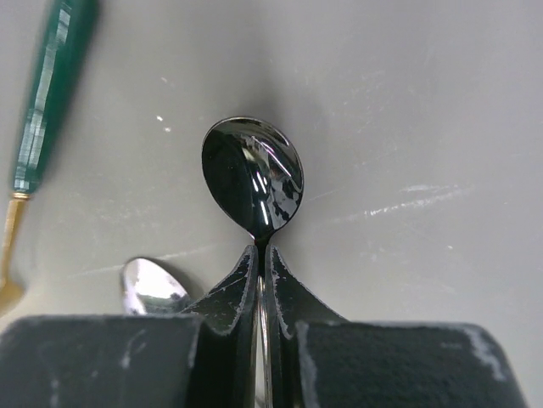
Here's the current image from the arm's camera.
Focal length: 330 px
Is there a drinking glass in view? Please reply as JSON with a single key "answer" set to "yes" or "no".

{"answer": "no"}

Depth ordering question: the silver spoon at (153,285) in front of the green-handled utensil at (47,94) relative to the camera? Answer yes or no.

no

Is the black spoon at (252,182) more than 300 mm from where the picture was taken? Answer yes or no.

no

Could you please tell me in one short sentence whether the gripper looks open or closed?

The gripper looks closed, with its fingertips nearly together.

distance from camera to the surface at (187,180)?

approx. 143 mm

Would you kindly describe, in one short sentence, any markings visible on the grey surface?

The grey surface has pale scratches and a few small white specks.

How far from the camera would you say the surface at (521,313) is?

approx. 158 mm

